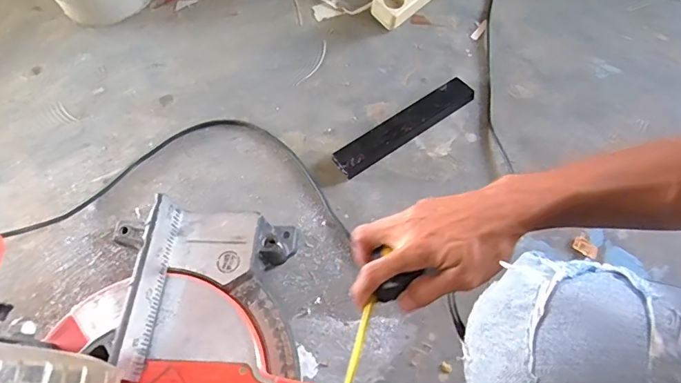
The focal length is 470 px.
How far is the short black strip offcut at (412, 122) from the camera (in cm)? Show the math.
Endpoints: (339, 170), (469, 86)
Real size ~ 24.8 cm
Apparent size = sqrt((469 - 339)**2 + (170 - 86)**2) = 155 px
Depth = focal length * real size / apparent size = 470 * 24.8 / 155 = 75.2 cm
